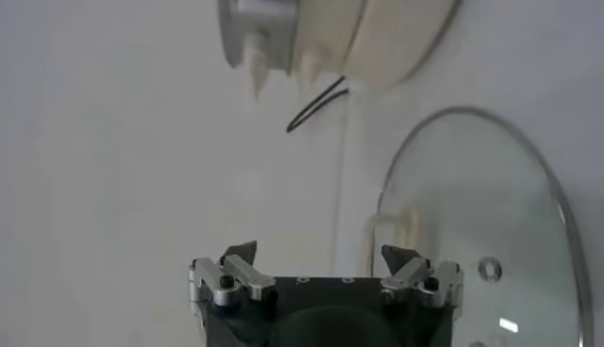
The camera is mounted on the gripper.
Prompt: Checking: how far is the spot at pixel (x=293, y=201) from my camera right now?
(A) 64.1 centimeters
(B) 23.6 centimeters
(C) 14.3 centimeters
(D) 38.9 centimeters
Response: A

Prompt: What's the distance from my viewpoint to the spot at pixel (x=75, y=276)?
(A) 218.7 centimeters
(B) 56.4 centimeters
(C) 111.0 centimeters
Response: B

Prompt: Which of the spot at pixel (x=470, y=141) and the spot at pixel (x=175, y=281) is at the greater distance from the camera?
(A) the spot at pixel (x=470, y=141)
(B) the spot at pixel (x=175, y=281)
Response: B

Prompt: What distance separates the spot at pixel (x=159, y=289) from the camera?
(A) 58.6 centimeters
(B) 109.5 centimeters
(C) 31.4 centimeters
Response: A

Prompt: camera to the spot at pixel (x=299, y=175) distance pls
(A) 42.1 centimeters
(B) 64.6 centimeters
Response: B

Prompt: please estimate depth for the spot at pixel (x=208, y=133)
(A) 32.3 centimeters
(B) 16.9 centimeters
(C) 118.6 centimeters
(D) 61.9 centimeters
Response: D

